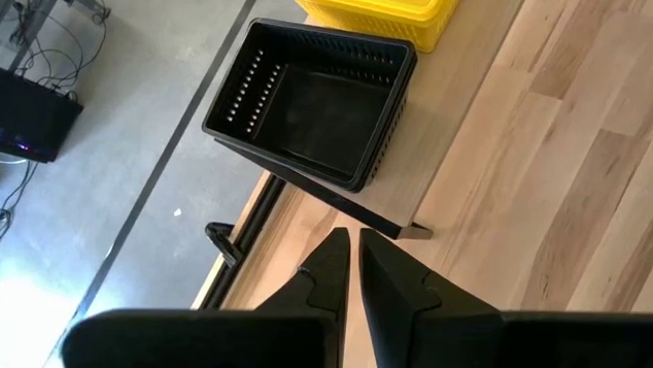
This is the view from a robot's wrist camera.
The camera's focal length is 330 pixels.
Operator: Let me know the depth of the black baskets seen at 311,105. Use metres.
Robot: 0.339 metres
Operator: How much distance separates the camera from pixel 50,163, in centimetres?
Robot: 224.0 centimetres
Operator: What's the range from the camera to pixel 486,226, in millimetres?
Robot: 381 millimetres
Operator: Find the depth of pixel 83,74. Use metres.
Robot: 2.340 metres
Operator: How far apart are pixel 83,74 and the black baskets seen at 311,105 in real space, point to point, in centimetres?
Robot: 270.9 centimetres
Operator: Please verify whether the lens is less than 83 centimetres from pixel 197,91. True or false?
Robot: false
